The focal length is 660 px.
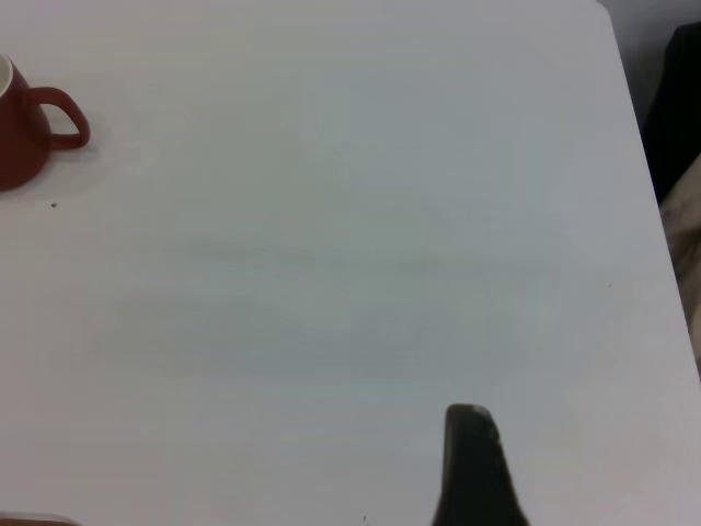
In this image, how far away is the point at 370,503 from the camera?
41.5 cm

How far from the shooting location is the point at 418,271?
0.50 m

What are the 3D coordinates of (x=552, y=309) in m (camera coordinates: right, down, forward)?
(0.153, 0.030, 0.493)

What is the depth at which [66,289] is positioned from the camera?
0.47m

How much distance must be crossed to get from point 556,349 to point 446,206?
14.0 cm

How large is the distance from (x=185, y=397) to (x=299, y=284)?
113mm

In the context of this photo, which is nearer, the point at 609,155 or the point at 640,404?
the point at 640,404

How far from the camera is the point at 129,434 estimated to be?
1.399 ft

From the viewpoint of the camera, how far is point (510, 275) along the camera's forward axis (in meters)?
0.51

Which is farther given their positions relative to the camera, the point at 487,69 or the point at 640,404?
the point at 487,69

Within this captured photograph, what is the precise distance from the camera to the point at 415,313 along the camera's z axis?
0.48 metres

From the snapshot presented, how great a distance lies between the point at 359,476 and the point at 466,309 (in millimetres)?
144

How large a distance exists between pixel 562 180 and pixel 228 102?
289 millimetres

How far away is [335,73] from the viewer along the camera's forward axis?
601 millimetres

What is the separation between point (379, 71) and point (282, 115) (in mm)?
103

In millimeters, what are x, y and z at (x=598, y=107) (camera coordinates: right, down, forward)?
(227, -144, 601)

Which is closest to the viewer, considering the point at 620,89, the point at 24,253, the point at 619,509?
the point at 619,509

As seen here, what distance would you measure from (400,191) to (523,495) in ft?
0.81

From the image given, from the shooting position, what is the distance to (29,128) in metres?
0.48

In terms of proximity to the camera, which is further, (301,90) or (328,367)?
(301,90)

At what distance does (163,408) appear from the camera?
17.18 inches

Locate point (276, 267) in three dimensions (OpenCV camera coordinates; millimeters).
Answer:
(-51, -1, 495)

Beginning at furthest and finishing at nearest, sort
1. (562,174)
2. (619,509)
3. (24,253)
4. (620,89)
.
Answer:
(620,89), (562,174), (24,253), (619,509)
